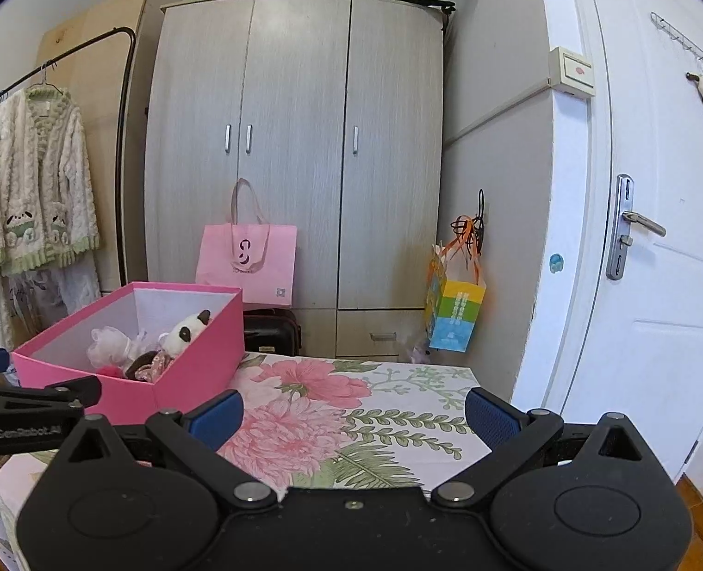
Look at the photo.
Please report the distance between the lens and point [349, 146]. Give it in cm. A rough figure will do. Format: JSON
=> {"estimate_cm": 109}
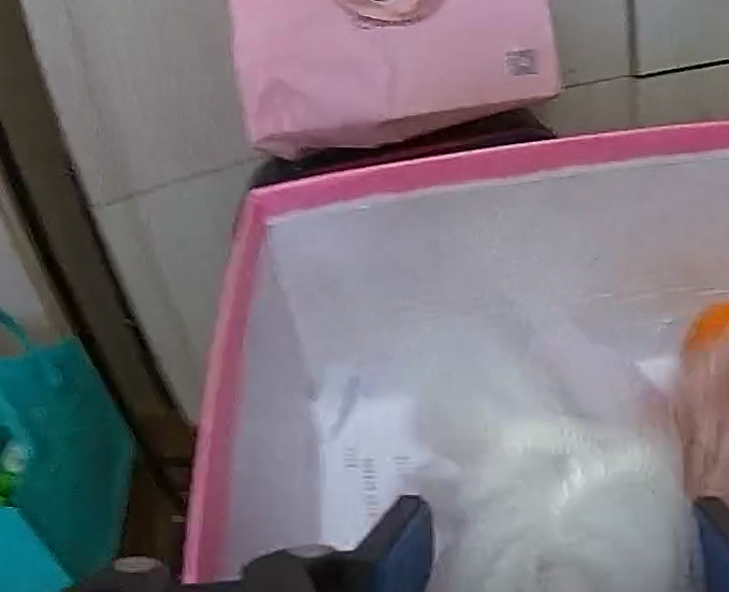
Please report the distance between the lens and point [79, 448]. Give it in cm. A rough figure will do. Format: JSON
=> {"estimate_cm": 94}
